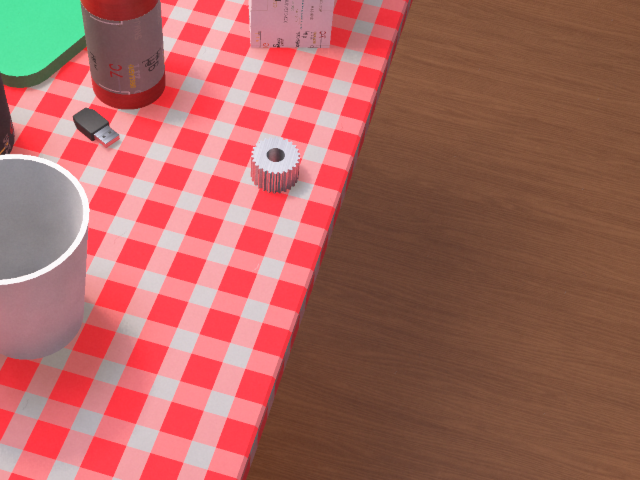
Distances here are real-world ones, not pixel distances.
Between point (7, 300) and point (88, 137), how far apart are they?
0.20 metres

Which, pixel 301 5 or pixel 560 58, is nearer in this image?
pixel 301 5

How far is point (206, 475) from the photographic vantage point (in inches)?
22.86

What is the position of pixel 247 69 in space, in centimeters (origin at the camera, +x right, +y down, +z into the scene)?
(-5.2, -12.1, 76.6)

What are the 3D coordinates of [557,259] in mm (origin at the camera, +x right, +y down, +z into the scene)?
(321, 26, 1454)

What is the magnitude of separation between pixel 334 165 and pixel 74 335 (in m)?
0.21

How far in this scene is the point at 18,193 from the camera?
1.961 feet

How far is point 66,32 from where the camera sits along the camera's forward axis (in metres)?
0.77

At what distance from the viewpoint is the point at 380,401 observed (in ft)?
4.29

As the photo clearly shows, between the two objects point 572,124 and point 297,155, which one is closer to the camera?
point 297,155

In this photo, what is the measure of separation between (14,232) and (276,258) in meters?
0.16

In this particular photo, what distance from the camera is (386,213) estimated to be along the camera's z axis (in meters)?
1.48

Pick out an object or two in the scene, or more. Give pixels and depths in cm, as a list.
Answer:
- USB stick [95, 127]: 71.2 cm

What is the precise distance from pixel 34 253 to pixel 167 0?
0.848 feet

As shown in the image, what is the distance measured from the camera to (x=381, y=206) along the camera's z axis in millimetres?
1487

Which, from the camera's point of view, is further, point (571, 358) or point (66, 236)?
point (571, 358)

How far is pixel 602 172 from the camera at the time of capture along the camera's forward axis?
155.3cm

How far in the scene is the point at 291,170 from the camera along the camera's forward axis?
687 mm
